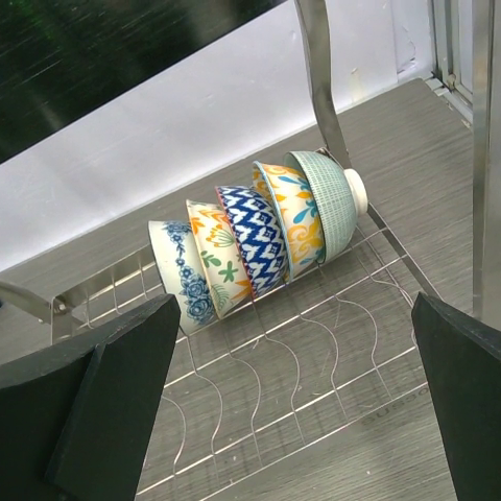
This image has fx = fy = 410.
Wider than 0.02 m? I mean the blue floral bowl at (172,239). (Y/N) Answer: Y.
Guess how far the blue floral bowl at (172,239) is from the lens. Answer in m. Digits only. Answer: 0.364
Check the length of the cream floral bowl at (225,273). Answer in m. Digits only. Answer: 0.096
